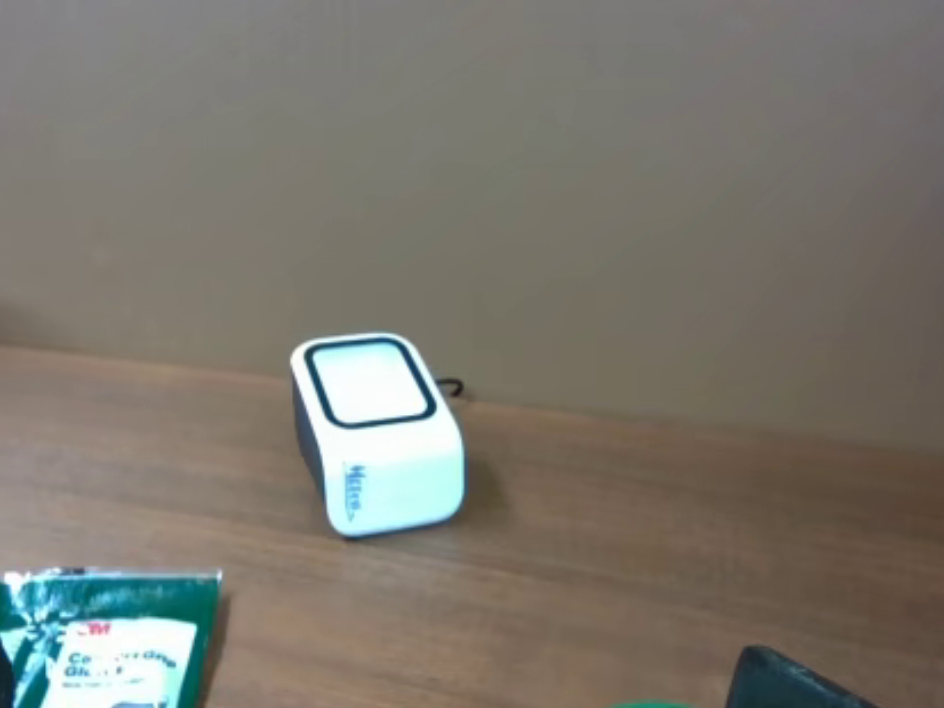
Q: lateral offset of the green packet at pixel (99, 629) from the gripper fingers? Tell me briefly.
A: Probably 13.1 cm to the left.
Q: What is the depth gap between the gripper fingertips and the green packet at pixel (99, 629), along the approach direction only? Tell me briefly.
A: 20.6 cm ahead.
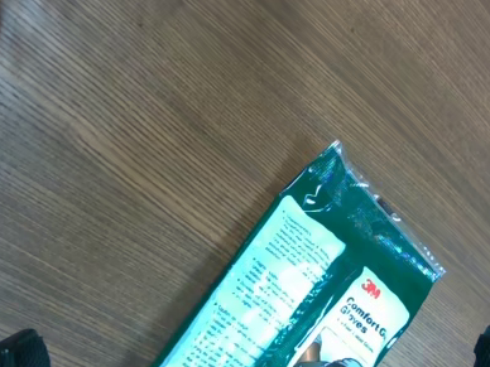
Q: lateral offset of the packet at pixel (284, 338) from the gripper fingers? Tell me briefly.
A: Probably 1.4 cm to the right.
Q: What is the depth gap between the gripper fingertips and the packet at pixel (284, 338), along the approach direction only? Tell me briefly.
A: 11.8 cm ahead.
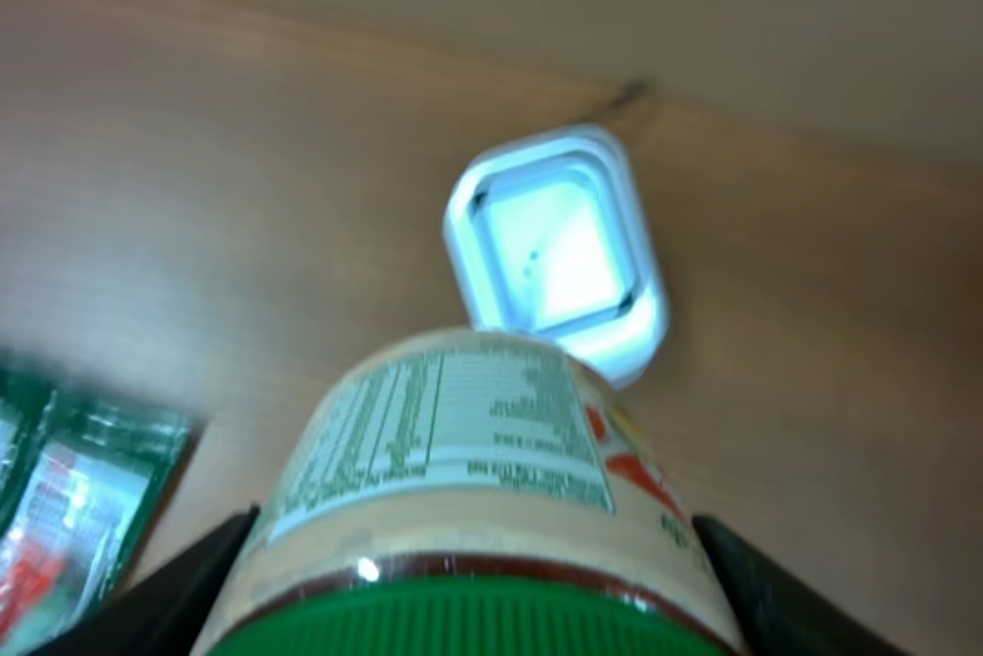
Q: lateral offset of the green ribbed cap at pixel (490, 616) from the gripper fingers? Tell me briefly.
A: Probably 0.2 cm to the right.
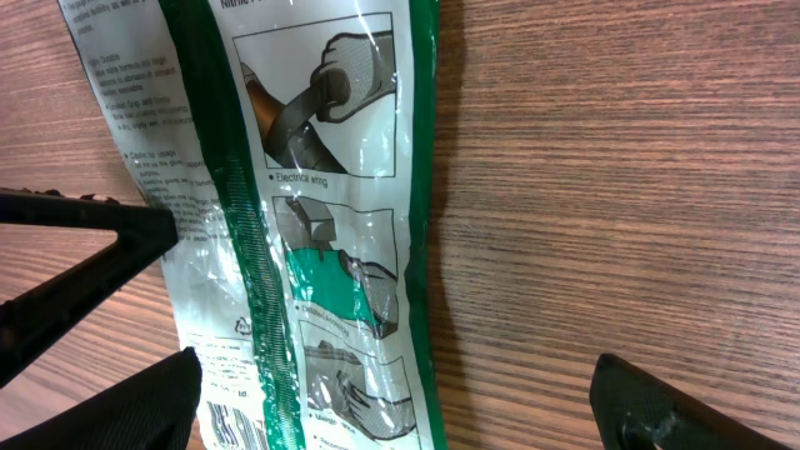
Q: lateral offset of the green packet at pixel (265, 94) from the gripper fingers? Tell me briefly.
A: Probably 3.6 cm to the left.
